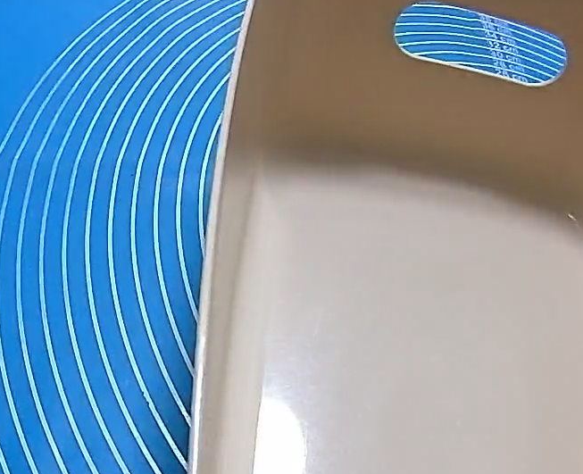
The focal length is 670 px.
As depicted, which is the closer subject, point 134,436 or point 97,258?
point 134,436

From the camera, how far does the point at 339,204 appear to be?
30.1cm

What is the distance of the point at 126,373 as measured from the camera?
0.795 feet

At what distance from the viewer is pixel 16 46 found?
0.346m

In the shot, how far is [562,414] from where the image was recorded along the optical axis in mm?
257

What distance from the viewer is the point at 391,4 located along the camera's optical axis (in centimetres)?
26.4

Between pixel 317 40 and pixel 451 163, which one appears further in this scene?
pixel 451 163

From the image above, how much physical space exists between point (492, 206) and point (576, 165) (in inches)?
1.93

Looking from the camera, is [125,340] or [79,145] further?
[79,145]

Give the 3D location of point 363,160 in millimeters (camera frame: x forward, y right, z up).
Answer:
(314, 34, 37)

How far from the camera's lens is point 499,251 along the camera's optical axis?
303mm

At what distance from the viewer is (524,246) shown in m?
0.308

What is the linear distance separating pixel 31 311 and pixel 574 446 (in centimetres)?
22.9

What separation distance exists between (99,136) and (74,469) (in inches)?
6.46

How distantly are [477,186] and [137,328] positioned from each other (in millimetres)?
177

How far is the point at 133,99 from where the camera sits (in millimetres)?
331

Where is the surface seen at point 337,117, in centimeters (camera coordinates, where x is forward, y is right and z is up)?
(30.3, 2.2, 5.5)

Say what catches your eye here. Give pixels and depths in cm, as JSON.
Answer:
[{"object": "blue mat", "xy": [50, 242], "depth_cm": 27.2}, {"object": "beige plastic bin", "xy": [505, 331], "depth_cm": 27.7}]
